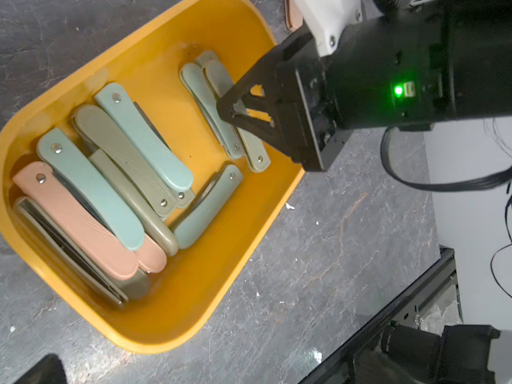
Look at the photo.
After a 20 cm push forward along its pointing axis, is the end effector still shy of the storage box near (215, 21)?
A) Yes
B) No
A
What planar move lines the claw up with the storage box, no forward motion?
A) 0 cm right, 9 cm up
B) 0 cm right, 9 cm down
A
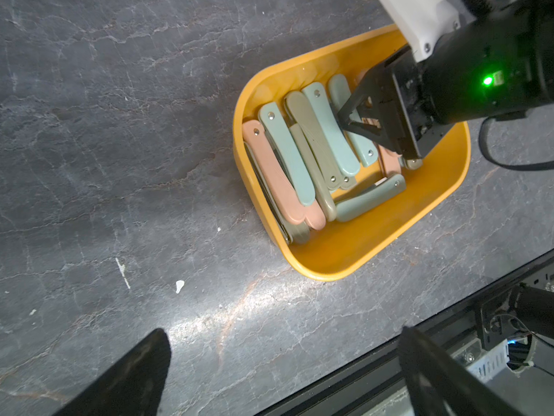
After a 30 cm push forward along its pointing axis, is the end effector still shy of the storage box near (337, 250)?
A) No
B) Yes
A
